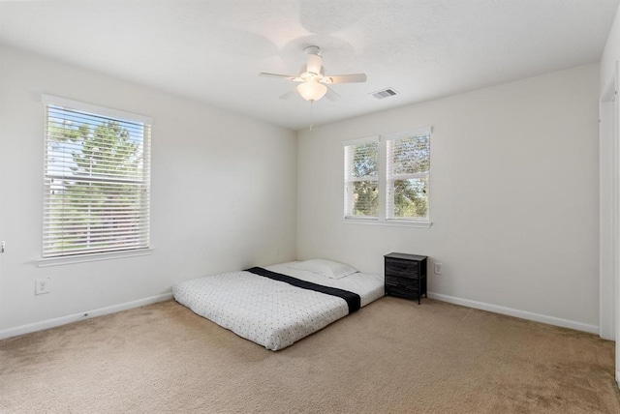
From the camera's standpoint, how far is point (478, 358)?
7.48ft

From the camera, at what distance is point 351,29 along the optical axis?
7.32 ft

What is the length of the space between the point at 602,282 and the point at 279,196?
158 inches

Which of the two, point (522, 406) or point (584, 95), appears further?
point (584, 95)

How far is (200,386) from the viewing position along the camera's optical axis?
1923 millimetres

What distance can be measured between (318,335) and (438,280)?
184 cm

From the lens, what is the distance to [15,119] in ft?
8.44

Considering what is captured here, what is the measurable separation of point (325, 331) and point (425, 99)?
9.81ft

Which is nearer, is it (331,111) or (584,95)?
(584,95)

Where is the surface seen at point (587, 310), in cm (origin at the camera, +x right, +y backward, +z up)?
(260, -274, -98)

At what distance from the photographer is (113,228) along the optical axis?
10.4 ft

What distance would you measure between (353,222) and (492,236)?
1.84 m

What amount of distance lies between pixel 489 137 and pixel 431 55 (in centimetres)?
129

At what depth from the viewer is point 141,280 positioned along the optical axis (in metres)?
3.37

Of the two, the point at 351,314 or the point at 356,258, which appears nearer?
the point at 351,314

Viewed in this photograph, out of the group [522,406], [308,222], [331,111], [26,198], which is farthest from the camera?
[308,222]

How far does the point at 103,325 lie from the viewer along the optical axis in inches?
111

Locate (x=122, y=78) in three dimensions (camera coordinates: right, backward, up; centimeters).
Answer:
(-202, -315, 138)

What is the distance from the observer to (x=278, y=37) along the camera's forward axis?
233 cm

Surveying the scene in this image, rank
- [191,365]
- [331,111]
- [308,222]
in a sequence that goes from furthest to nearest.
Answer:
[308,222]
[331,111]
[191,365]

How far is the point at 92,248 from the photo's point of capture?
3.02 m

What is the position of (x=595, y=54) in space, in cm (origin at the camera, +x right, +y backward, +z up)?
(252, -258, 135)

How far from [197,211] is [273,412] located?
9.12ft
